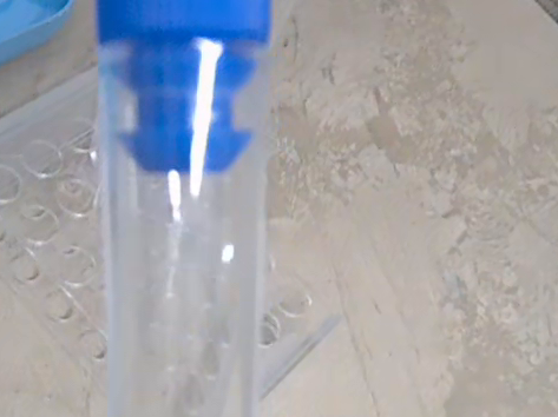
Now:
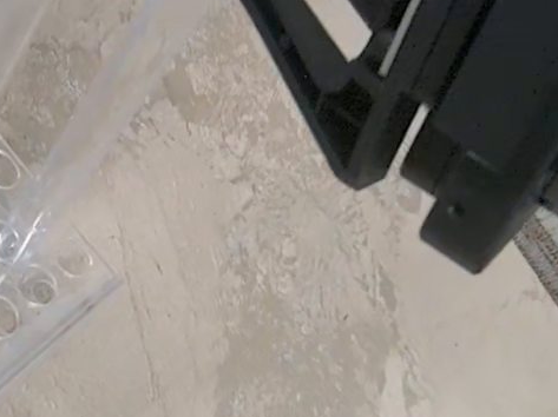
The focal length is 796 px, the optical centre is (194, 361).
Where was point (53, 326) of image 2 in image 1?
[278, 367]
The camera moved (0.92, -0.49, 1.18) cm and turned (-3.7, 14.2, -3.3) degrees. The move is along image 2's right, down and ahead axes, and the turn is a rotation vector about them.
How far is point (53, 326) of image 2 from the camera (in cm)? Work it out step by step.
In image 1: (278, 367)
Lens distortion: small
With the camera's turn undone = (278, 367) rotated by (3.7, -14.2, 3.3) degrees = (81, 314)
Parallax in x = 81 - 53 = 28 px
Pixels from centre = 81 - 194 = -113 px
Depth = (focal length * move right - pixels from centre * move ahead) / parallax = (796 * 0.92 - (-113) * 1.18) / 28 = (732.32 - (-133.34)) / 28 = 865.66 / 28 = 30.9 cm
